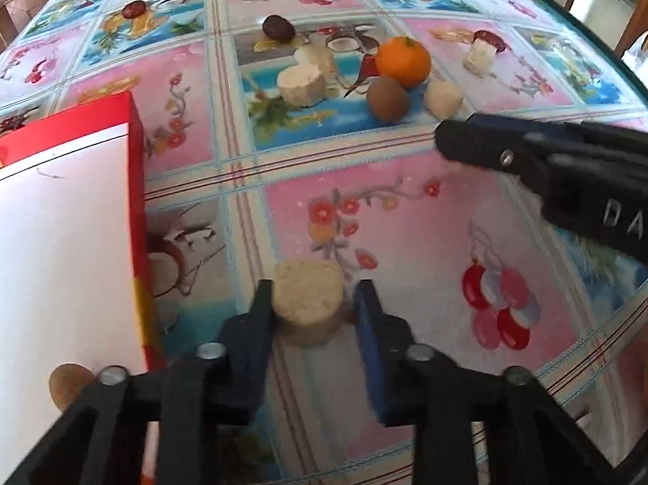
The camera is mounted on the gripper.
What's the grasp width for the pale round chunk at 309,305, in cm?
Roughly 2.4 centimeters.
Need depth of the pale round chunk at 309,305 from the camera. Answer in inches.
Roughly 4.1 inches.
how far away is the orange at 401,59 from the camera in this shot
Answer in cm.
Roughly 17.7 centimeters.
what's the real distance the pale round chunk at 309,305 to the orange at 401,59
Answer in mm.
Roughly 150 millimeters.
